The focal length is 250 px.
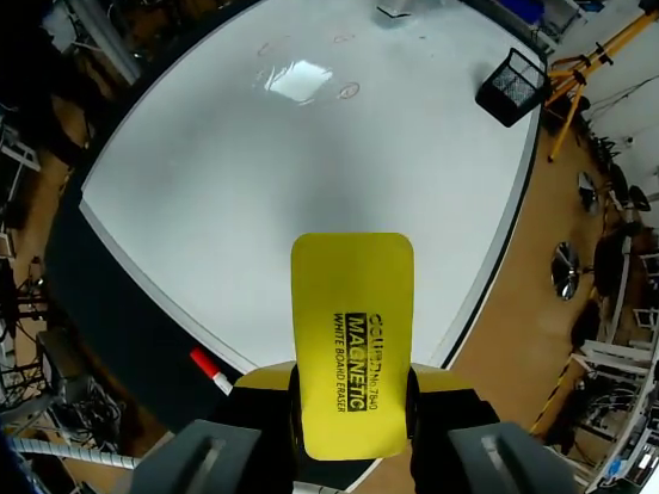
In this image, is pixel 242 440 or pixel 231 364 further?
pixel 231 364

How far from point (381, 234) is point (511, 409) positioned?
5.492 feet

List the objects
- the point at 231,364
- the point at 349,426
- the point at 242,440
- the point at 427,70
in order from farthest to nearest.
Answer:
the point at 427,70, the point at 231,364, the point at 349,426, the point at 242,440

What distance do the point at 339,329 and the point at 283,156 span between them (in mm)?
230

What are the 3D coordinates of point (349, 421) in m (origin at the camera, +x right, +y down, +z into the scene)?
(0.007, 0.074, 0.088)

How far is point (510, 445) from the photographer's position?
38 millimetres

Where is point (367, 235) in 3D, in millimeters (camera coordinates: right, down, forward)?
(14, -4, 95)

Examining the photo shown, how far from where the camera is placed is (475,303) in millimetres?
256

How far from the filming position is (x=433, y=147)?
0.909 feet

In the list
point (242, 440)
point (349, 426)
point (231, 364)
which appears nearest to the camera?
point (242, 440)

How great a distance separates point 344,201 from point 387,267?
0.18 metres

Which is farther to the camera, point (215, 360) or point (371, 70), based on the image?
point (371, 70)

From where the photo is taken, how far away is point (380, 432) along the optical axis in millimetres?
87

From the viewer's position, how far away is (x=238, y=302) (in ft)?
0.82

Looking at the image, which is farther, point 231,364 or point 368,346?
point 231,364

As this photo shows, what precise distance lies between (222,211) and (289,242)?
0.280 ft

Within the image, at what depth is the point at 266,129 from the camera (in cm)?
27.4

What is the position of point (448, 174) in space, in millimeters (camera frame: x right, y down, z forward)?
(142, -90, 273)

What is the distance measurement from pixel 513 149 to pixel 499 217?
126 mm

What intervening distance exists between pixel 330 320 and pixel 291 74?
334 millimetres

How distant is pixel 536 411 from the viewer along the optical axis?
95.8cm

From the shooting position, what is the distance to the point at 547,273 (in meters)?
1.07

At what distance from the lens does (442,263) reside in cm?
26.0
